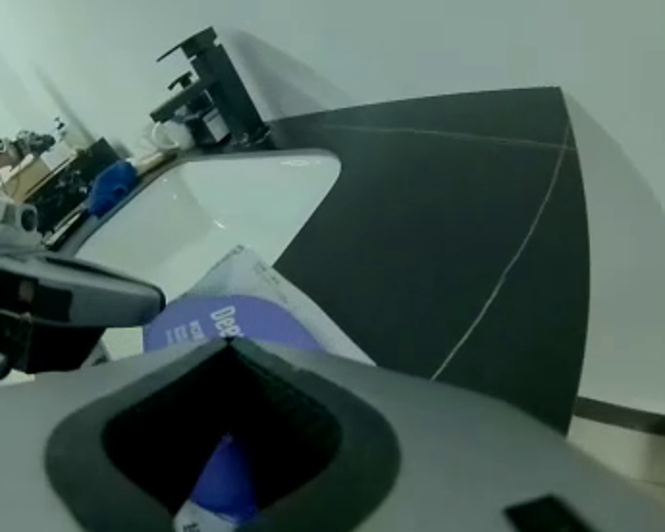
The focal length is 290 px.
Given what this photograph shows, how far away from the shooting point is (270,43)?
1.018 ft

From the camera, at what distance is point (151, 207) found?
0.476 metres

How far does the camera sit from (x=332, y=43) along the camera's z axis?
0.287 metres

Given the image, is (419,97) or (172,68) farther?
(172,68)

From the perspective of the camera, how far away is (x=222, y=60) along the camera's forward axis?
1.038ft

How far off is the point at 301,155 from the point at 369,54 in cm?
14.0

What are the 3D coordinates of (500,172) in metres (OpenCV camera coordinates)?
(0.121, -0.059, 0.200)

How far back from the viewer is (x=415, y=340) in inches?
6.04

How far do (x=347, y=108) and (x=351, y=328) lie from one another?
300mm

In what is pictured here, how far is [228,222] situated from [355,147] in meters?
0.301

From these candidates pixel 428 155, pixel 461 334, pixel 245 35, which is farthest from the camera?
pixel 245 35

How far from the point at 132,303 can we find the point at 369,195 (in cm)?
18.9

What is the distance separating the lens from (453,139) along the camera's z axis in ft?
0.787

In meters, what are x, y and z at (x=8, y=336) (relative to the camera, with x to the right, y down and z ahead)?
(-0.175, 0.054, 0.102)

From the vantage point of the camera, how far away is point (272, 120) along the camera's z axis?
1.387ft

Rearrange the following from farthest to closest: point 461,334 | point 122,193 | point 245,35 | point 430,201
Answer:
point 122,193 > point 245,35 > point 430,201 > point 461,334

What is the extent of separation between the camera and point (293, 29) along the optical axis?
28.5cm

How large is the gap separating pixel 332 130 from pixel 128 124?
2.453 feet

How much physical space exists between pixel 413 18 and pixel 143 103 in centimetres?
64.8

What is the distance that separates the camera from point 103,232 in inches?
16.74

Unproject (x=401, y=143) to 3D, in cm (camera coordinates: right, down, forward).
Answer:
(6.9, -10.9, 26.3)

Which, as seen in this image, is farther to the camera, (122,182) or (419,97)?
(122,182)

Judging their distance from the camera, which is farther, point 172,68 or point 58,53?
point 58,53
